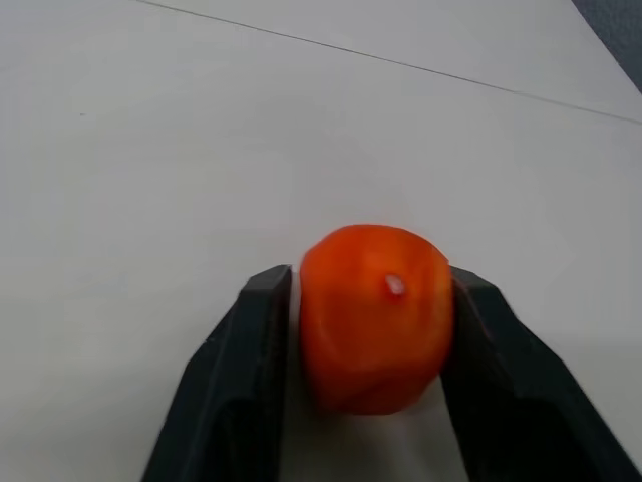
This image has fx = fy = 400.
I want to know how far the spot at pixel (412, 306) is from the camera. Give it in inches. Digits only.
2.9
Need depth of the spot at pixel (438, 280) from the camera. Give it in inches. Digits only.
3.2
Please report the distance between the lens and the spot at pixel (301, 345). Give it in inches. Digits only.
3.3
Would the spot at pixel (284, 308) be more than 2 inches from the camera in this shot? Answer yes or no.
yes
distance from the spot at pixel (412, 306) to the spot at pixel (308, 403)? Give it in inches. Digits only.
1.3
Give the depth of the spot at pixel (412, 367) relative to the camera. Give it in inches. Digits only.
2.8
